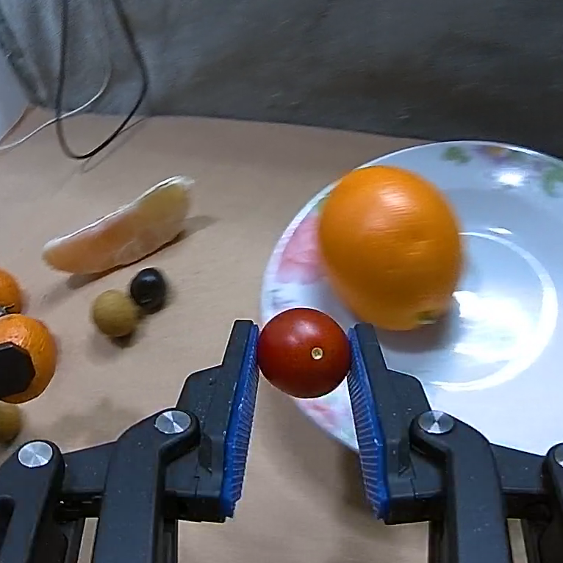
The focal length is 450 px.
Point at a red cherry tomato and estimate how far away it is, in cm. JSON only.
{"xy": [304, 356], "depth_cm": 10.6}
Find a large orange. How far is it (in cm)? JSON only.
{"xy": [390, 246], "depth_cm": 17.1}
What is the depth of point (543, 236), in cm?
20.5
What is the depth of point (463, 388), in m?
0.173
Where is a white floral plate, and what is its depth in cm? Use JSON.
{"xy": [545, 336], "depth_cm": 17.5}
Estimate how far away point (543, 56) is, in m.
0.212
